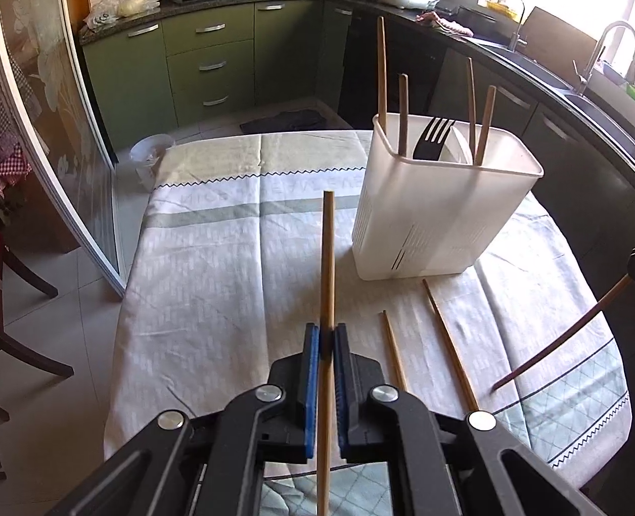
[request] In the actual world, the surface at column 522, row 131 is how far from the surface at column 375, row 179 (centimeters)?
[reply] about 87.2cm
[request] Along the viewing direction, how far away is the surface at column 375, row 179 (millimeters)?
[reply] about 224mm
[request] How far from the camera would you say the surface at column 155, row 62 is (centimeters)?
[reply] about 114.0cm
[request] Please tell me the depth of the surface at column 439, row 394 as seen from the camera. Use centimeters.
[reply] about 24.8cm
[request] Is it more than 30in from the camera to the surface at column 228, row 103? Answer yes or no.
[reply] yes
